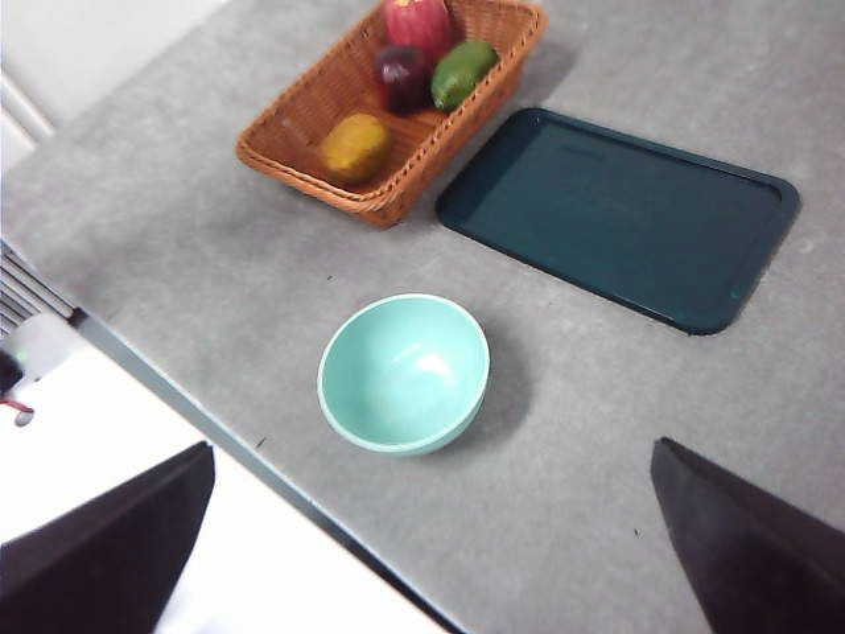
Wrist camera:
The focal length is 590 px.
[INFO] the empty mint bowl located at 403,373 ahead of fingertips along the tool axis: 30.0 cm.
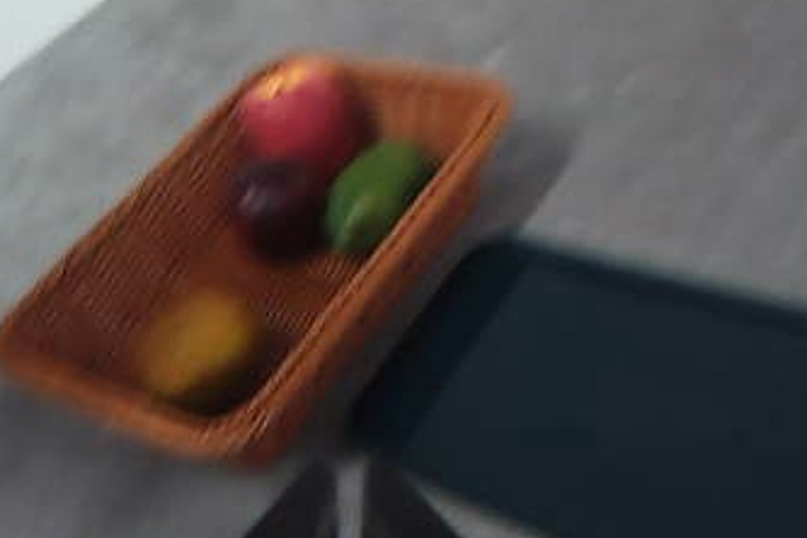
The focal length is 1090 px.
[INFO] the orange-brown fruit located at 199,345 ahead of fingertips along the tool axis: 38.7 cm.
